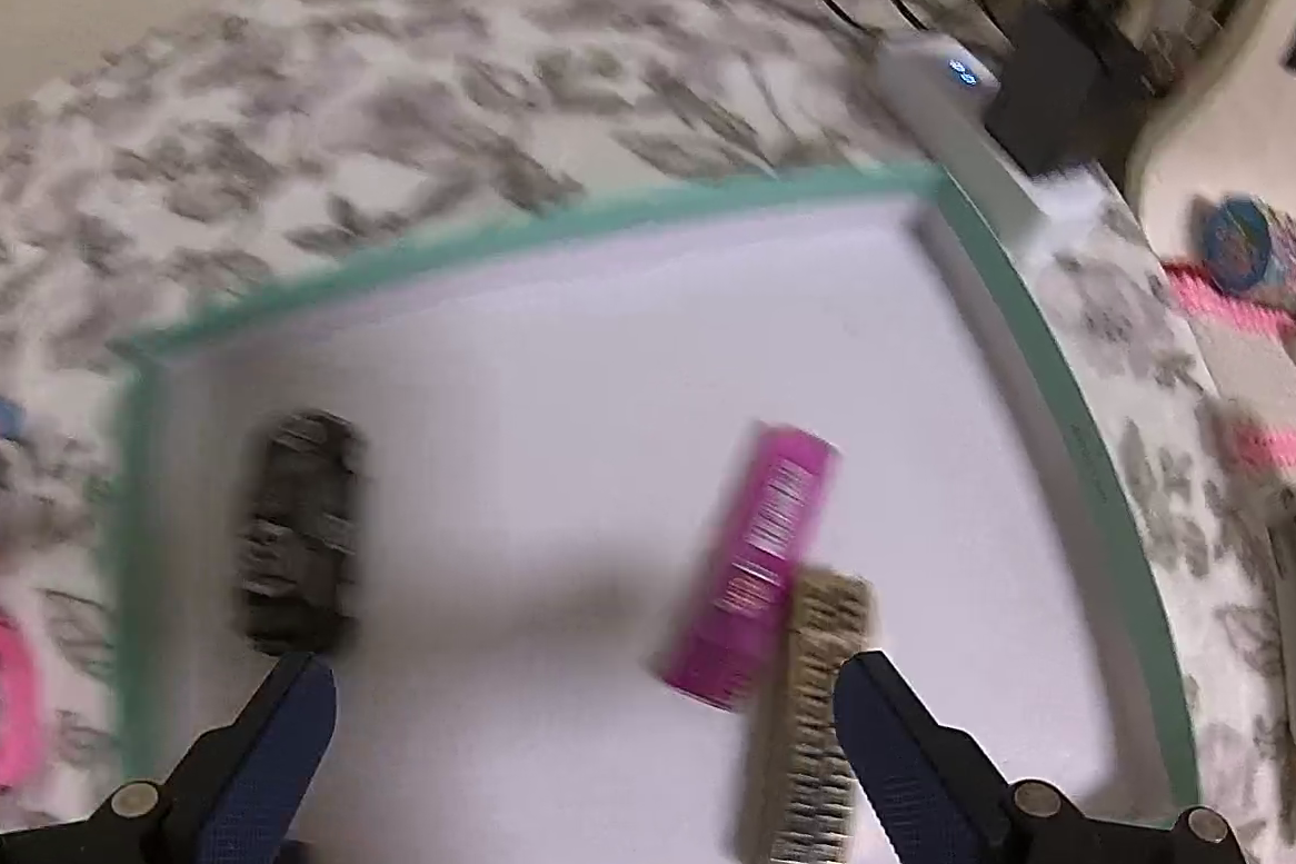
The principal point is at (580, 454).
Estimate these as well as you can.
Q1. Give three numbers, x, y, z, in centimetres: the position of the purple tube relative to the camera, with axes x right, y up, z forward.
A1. 3.9, -4.1, 16.6

